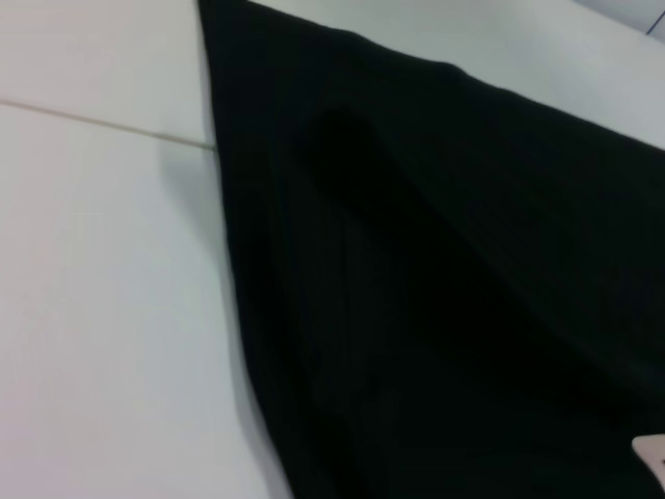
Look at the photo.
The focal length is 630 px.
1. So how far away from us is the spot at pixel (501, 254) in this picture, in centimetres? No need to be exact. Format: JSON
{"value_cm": 36}
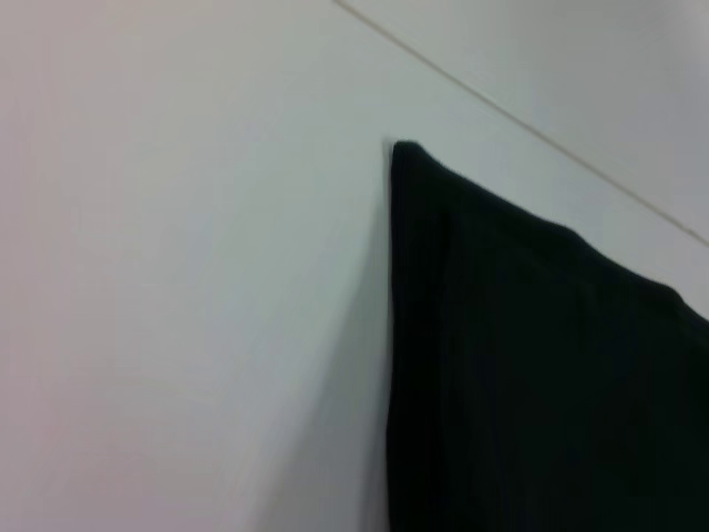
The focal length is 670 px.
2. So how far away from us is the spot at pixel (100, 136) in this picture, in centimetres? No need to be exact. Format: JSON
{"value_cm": 22}
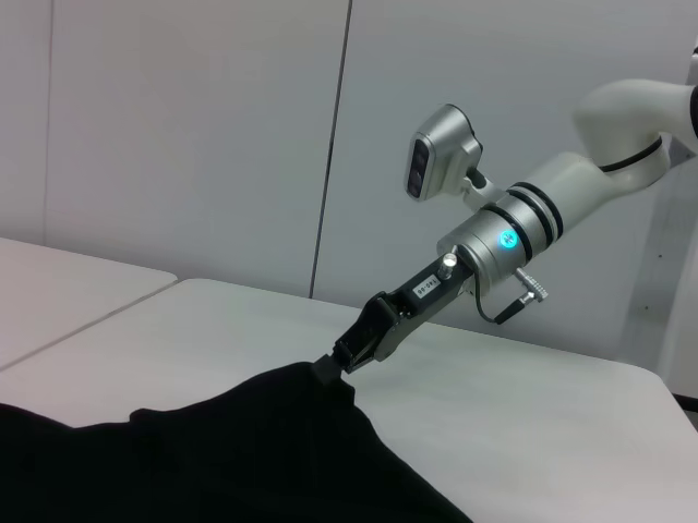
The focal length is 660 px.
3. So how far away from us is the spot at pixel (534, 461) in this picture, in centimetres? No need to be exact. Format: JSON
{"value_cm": 51}
